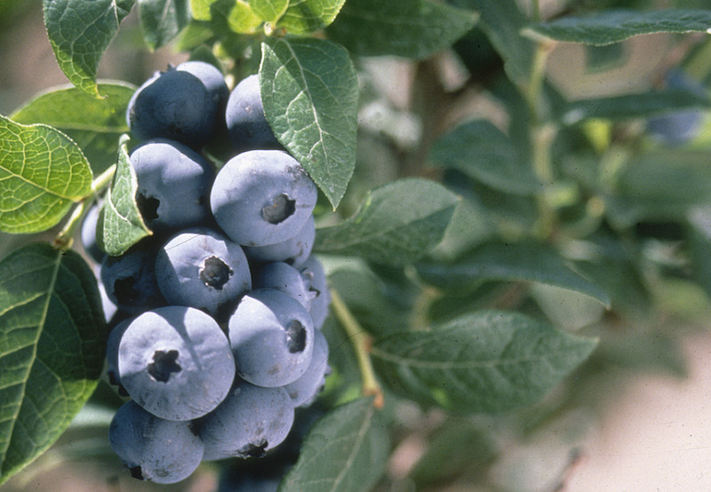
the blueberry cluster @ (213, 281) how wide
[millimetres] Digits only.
31
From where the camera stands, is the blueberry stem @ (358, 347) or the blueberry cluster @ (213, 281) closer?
blueberry cluster
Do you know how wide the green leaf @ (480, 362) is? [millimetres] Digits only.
17
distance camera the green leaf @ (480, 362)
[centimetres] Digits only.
17.0
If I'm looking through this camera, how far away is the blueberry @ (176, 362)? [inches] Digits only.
5.0
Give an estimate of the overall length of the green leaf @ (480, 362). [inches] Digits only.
1.5
